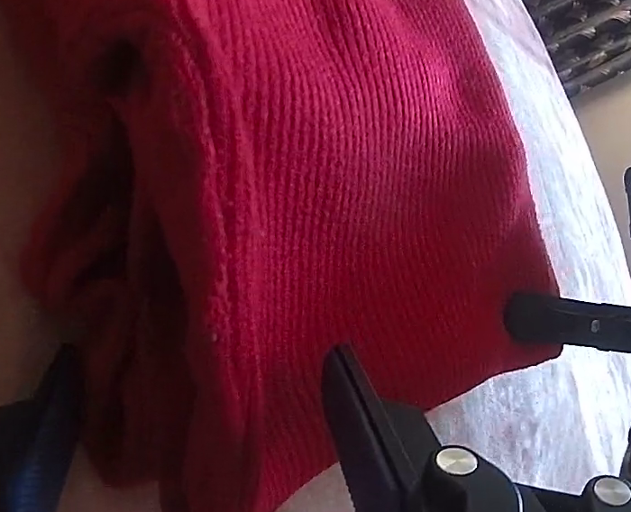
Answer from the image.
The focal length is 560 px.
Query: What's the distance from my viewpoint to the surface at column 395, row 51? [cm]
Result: 16.7 cm
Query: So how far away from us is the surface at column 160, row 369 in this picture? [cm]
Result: 10.2 cm
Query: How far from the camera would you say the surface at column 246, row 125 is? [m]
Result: 0.100 m
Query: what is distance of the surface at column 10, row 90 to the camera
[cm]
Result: 11.0 cm
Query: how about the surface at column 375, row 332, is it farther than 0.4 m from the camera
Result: no
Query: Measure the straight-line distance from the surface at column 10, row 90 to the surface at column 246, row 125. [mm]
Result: 60 mm
